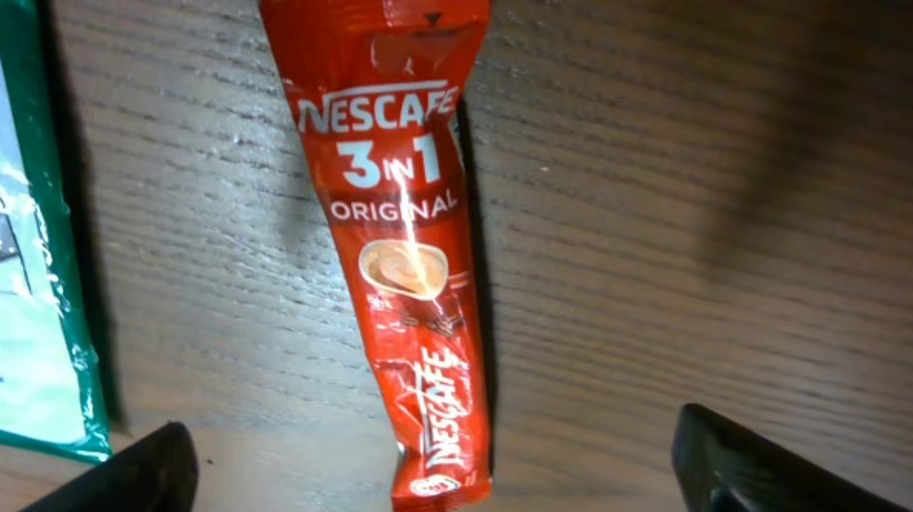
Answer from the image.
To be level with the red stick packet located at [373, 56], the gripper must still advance 1.0 centimetres.
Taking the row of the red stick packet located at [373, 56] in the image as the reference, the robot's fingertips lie below it.
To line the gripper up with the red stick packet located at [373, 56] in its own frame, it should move 0.7 centimetres left and 7.0 centimetres up.
